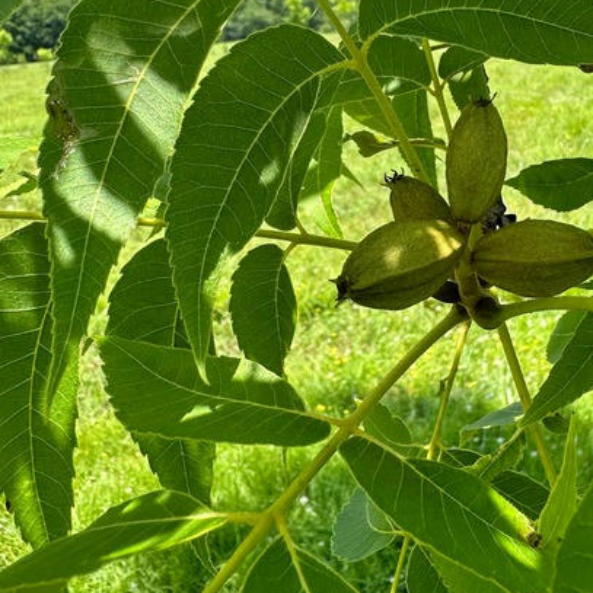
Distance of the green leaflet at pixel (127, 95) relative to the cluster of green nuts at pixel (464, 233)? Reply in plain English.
Looks like 0.119 m.
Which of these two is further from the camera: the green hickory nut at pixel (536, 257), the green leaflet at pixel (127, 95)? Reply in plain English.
The green hickory nut is farther.
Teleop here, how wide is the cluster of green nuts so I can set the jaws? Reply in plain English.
Somewhere near 0.068 m.
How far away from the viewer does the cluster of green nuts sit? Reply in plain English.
0.400 m.
